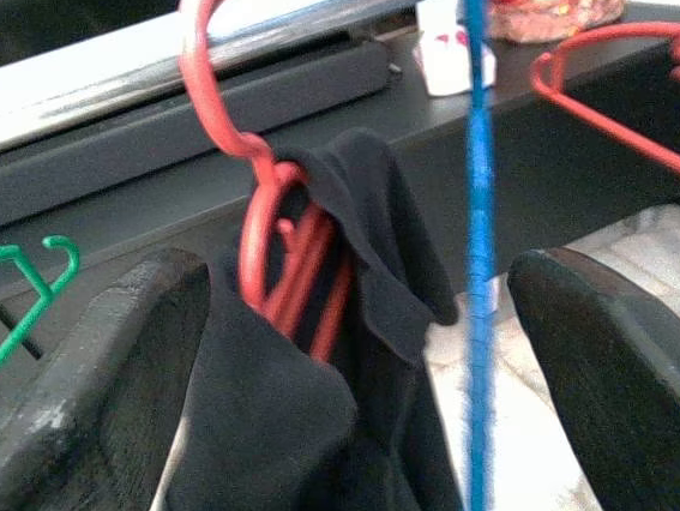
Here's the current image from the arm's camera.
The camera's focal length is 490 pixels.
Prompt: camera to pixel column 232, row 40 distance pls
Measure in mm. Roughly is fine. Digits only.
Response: 163

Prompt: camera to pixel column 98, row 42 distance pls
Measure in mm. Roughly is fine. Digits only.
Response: 153

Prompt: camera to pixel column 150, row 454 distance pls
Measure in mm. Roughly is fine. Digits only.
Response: 72

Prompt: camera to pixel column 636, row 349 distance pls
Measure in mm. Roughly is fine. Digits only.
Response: 66

